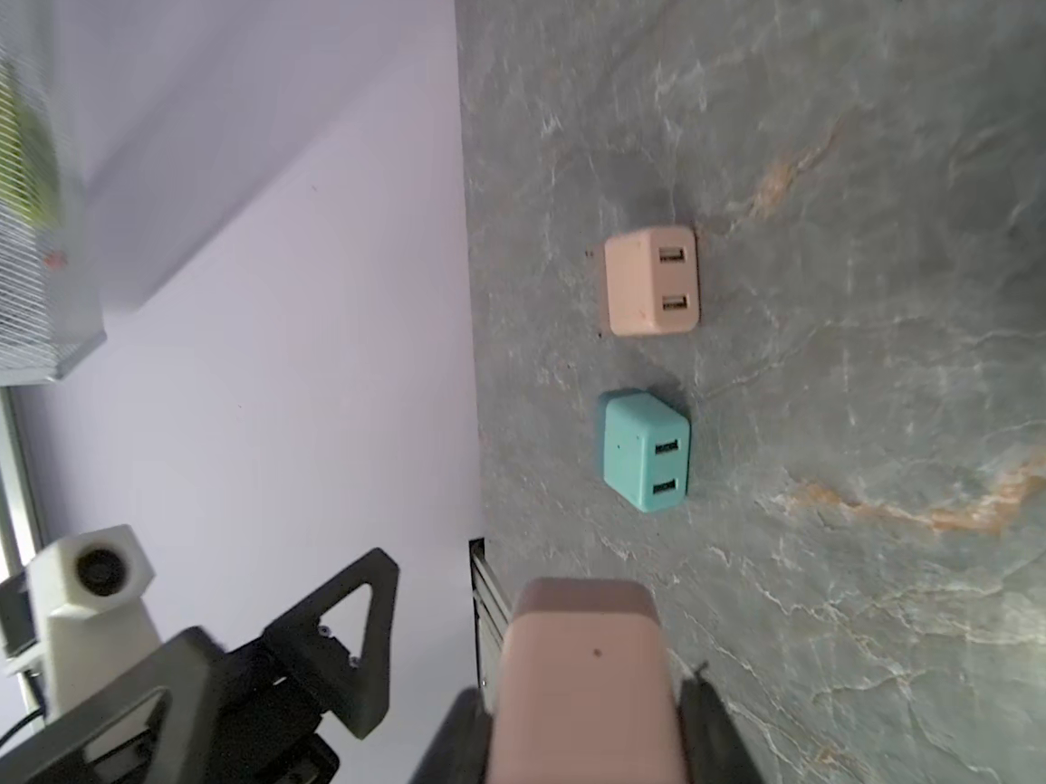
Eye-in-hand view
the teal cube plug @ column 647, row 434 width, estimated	0.040 m.
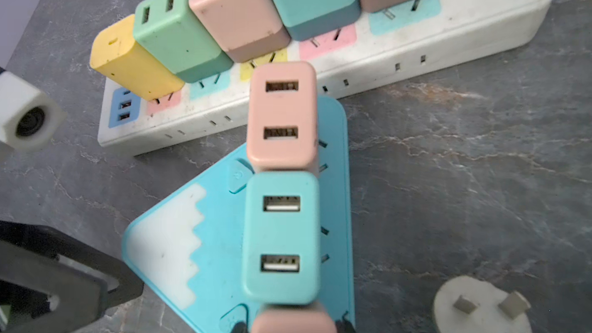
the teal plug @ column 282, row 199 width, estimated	0.025 m.
